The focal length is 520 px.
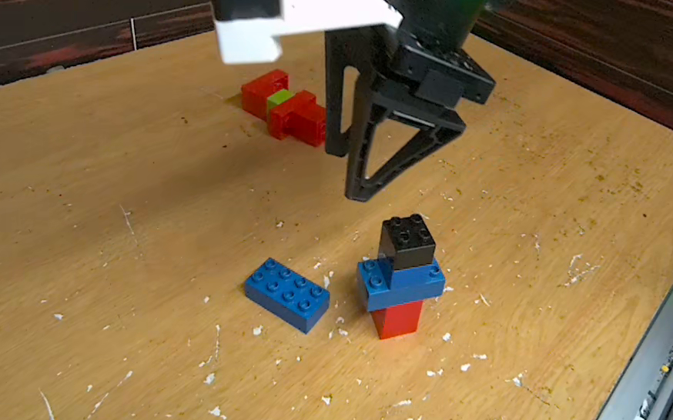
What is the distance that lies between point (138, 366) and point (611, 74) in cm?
73.4

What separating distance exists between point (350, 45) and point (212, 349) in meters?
0.243

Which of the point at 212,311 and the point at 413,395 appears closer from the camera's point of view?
the point at 413,395

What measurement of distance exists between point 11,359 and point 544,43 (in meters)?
0.789

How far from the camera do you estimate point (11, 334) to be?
0.407m

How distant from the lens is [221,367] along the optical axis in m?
0.398

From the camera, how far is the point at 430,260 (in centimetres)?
38.1

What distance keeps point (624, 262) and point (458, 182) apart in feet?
0.615

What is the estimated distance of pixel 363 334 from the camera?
426 millimetres

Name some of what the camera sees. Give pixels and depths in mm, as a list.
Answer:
- green brick (279,100): 610 mm
- red brick (397,320): 414 mm

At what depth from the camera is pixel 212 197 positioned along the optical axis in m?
0.525

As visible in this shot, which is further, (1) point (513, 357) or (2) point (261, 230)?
(2) point (261, 230)

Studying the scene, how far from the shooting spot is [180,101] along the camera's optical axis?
64.4 cm

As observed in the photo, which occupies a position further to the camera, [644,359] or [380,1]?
[644,359]

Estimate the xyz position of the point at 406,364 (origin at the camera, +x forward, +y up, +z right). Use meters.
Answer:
(0.410, -0.113, 0.058)

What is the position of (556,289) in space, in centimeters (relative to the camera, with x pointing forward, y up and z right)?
(47.4, -7.0, 20.9)

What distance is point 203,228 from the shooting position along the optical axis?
49.5cm

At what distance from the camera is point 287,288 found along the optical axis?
42.8cm
